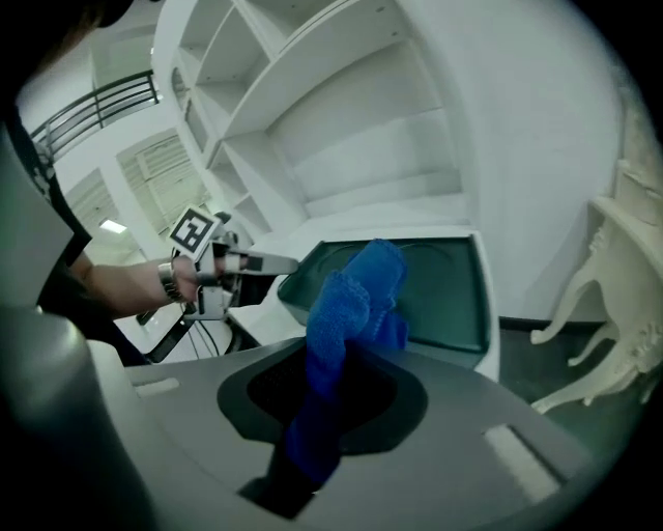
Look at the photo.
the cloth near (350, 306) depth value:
85 mm
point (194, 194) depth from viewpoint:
2997 mm
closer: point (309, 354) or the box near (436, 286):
Point (309, 354)
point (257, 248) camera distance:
779 mm
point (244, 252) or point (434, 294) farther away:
Point (244, 252)
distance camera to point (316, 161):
619 mm
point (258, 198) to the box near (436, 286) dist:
693 mm
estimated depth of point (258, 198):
612 mm
